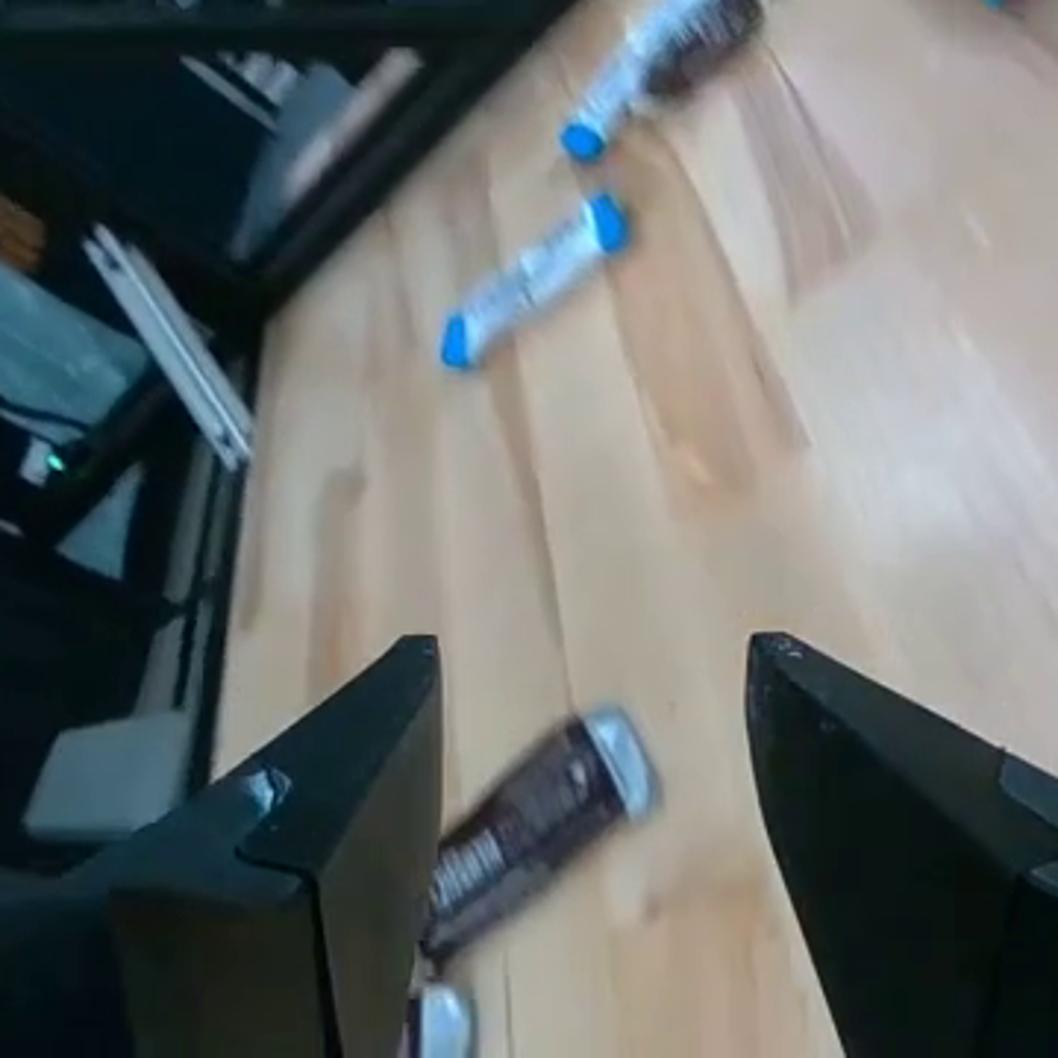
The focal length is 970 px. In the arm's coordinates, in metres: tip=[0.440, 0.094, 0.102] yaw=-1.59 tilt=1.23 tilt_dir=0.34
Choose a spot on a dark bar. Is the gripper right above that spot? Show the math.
Dark bar: pixel (533, 818)
Spot straight below the gripper: (1022, 914)
Error right in the picture ~ -0.103 m
Error up in the picture ~ 0.046 m
Picture right, in the arm's axes = (cos(yaw), sin(yaw)) = (cos(-1.59), sin(-1.59)) = (-0.019, -1.000)
Picture up, in the arm's axes = (-sin(yaw), cos(yaw)) = (1.000, -0.019)
Move = error right * picture right + error up * picture up = -0.103 * (-0.019, -1.000) + 0.046 * (1.000, -0.019) = (0.048, 0.102) m
New position = tip + move = (0.440, 0.094) + (0.048, 0.102) = (0.488, 0.196) m
Length of the move = sqrt(0.048**2 + 0.102**2) = 0.113 m
Lined up (within 0.02 m)? 0.113 >= 0.02, so no
